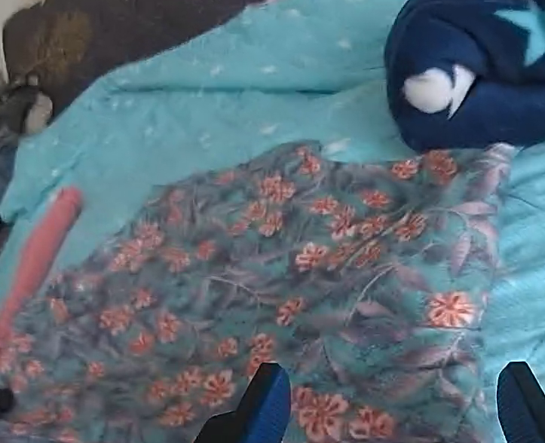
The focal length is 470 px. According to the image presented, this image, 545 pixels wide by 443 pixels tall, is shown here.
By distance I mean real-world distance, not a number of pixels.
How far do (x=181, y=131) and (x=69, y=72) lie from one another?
674 mm

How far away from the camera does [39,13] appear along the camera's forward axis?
1.235 meters

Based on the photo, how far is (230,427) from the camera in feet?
0.298

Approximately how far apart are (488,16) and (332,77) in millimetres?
421

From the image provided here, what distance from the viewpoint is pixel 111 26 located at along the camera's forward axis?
1.129m

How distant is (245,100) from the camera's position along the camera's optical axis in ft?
2.340

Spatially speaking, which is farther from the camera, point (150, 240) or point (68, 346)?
point (150, 240)

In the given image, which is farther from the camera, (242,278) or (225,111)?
(225,111)

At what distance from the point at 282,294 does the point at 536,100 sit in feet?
0.625

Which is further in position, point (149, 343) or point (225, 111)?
point (225, 111)

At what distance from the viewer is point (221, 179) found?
0.399 metres

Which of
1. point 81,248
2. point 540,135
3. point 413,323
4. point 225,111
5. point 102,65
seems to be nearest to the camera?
point 413,323

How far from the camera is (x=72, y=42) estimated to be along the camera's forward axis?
119.4 centimetres

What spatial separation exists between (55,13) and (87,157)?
63.1 centimetres

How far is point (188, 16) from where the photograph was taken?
3.258 ft

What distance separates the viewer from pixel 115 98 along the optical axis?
100.6 centimetres

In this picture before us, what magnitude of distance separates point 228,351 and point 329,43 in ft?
1.851

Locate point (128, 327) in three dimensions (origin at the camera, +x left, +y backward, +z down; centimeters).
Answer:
(10.2, -30.5, 6.9)

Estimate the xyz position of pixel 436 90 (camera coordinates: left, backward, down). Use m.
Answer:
(-0.095, -0.259, -0.080)

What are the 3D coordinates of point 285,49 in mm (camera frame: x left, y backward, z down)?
(-10, -718, -276)

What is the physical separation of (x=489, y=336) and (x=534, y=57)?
16.6 cm

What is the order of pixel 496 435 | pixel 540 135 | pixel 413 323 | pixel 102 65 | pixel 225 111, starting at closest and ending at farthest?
pixel 496 435 < pixel 413 323 < pixel 540 135 < pixel 225 111 < pixel 102 65

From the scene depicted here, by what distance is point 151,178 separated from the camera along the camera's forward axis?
1.748ft
